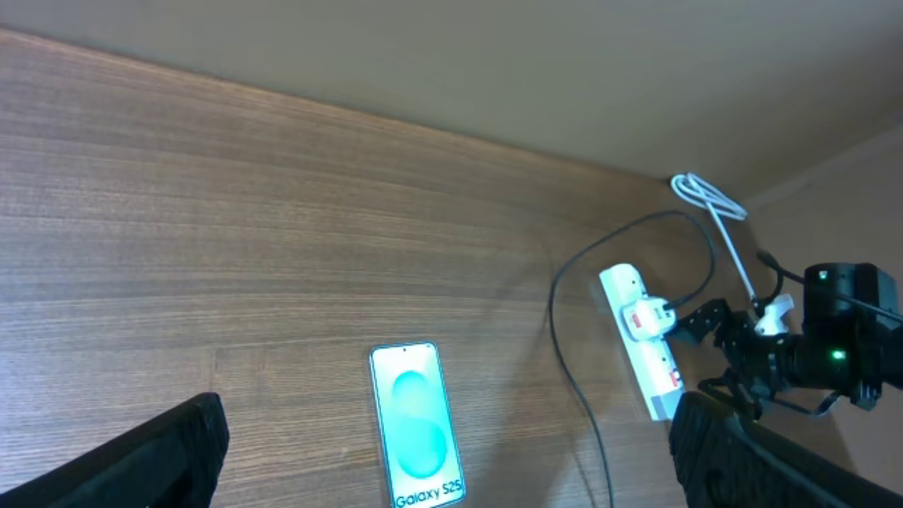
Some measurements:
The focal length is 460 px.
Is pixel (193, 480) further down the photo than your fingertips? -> Yes.
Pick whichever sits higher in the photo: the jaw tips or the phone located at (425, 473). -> The jaw tips.
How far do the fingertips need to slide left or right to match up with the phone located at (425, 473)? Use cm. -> Left by 2.4 cm.
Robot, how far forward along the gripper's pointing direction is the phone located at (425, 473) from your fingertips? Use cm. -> ~20.9 cm.
